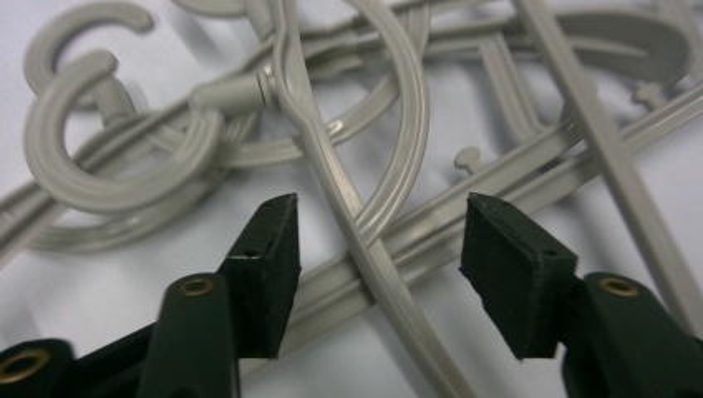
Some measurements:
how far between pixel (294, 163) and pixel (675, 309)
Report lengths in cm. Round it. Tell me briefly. Best guess: 13 cm.
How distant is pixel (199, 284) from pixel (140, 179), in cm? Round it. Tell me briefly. About 7 cm apart.
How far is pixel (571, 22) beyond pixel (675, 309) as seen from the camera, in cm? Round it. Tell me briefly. That's about 4 cm.
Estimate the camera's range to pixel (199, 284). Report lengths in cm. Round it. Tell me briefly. 7 cm from the camera.
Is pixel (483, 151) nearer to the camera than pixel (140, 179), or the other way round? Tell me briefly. Pixel (140, 179), I think.
